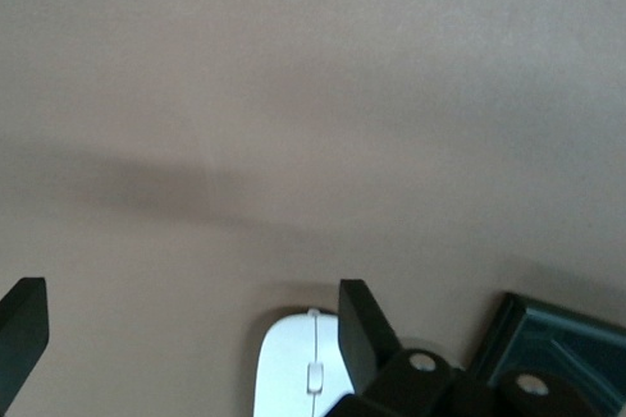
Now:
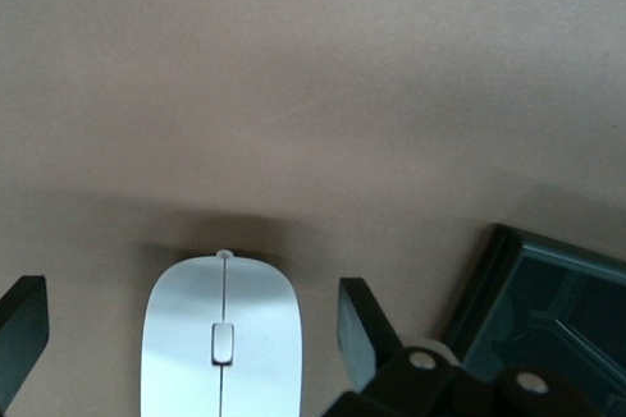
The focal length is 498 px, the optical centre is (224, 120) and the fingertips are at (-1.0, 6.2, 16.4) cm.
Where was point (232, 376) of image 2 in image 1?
[320, 401]
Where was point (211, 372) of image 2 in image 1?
[306, 397]
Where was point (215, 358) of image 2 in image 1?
[310, 388]
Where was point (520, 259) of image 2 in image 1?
[525, 317]
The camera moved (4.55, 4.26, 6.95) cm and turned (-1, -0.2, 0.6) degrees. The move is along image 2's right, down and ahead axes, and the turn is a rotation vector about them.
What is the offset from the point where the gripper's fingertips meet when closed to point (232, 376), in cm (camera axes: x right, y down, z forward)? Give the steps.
In image 1: (320, 401)
Lens distortion: small
Corrected for the turn = (320, 401) rotated by (1, 0.2, -0.6) degrees = (324, 389)
Parallax in x = 324 − 232 = 92 px
Pixels from centre = 324 − 224 = 100 px
Depth = (focal length × move right − pixels from centre × move ahead) ÷ parallax = (498 × 4.55 − 100 × 6.95) ÷ 92 = (2265.9 − 695) ÷ 92 = 1570.9 ÷ 92 = 17.1 cm
Right of the camera = (x − centre x) × depth ÷ focal length = (232 − 224) × 17.1 ÷ 498 = 0.3 cm
Down from the camera = (y − centre y) × depth ÷ focal length = (376 − 120) × 17.1 ÷ 498 = 8.8 cm
Offset = (right, down, depth) − fingertips = (0.3, 8.8, 17.1) − (-1.0, 6.2, 16.4) = (1.3, 2.6, 0.7) cm
Would the fingertips close on that exact spot? no
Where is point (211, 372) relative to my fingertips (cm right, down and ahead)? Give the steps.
In image 1: (306, 397)
Lens distortion: small
Corrected for the turn = (306, 397) rotated by (1, 0.2, -0.6) degrees = (310, 385)
Parallax in x = 310 − 211 = 99 px
Pixels from centre = 310 − 224 = 86 px
Depth = (focal length × move right − pixels from centre × move ahead) ÷ parallax = (498 × 4.55 − 86 × 6.95) ÷ 99 = (2265.9 − 597.7) ÷ 99 = 1668.2 ÷ 99 = 16.9 cm
Right of the camera = (x − centre x) × depth ÷ focal length = (211 − 224) × 16.9 ÷ 498 = -0.4 cm
Down from the camera = (y − centre y) × depth ÷ focal length = (372 − 120) × 16.9 ÷ 498 = 8.6 cm
Offset = (right, down, depth) − fingertips = (-0.4, 8.6, 16.9) − (-1.0, 6.2, 16.4) = (0.6, 2.4, 0.5) cm
Would the fingertips close on that exact spot? no
